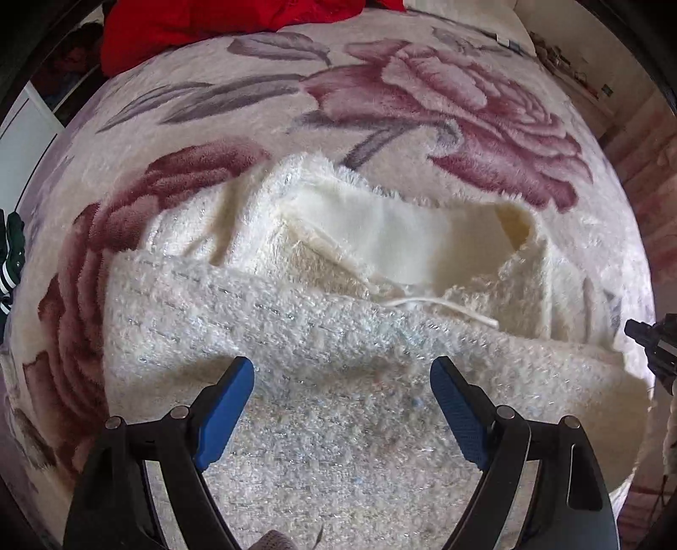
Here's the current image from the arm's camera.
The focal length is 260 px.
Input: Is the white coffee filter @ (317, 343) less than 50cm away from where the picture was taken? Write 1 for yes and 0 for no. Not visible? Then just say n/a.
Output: n/a
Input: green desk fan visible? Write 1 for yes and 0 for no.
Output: 0
Input: Taking depth into account, what's the distance between the floral blanket @ (423, 105) and point (375, 340), in cm? A rough figure will do. Not visible? Then just say n/a.
Output: 30
